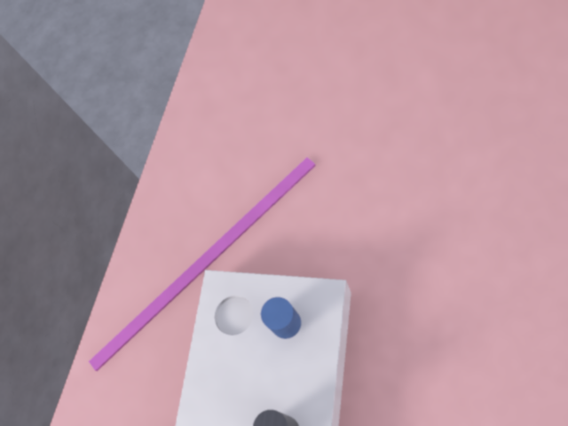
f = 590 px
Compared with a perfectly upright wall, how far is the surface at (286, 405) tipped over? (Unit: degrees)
90°
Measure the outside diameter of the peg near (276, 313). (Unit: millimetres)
20 millimetres
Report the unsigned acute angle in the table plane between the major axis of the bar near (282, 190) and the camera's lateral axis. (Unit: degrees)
43°
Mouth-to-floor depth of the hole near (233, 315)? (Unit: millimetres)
5 millimetres
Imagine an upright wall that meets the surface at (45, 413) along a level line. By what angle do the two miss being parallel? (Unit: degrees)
0°
